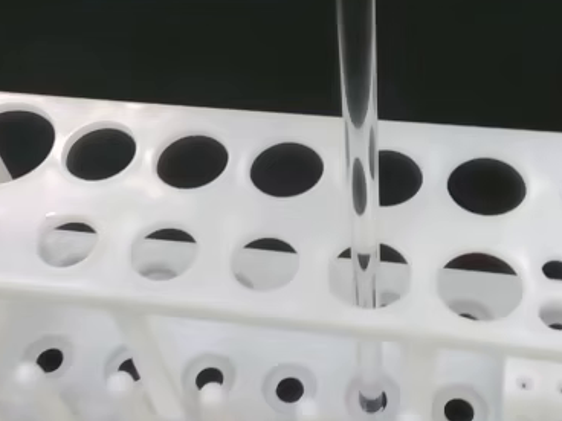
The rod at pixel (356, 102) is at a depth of 20.6 cm.
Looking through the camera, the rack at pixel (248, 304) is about 24.5 cm away.
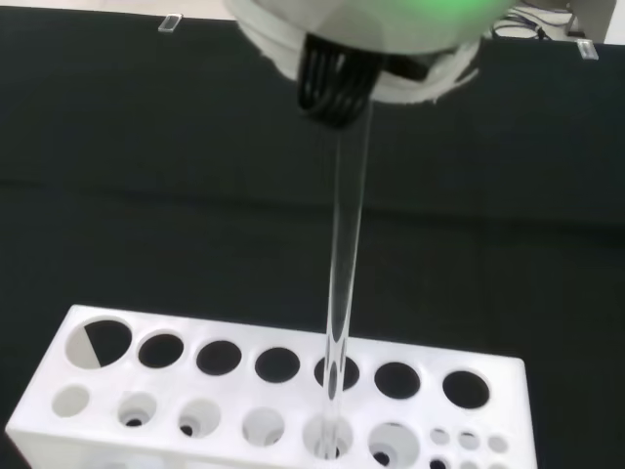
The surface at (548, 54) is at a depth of 69.6 cm.
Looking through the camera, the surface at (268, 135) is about 57.2 cm away.
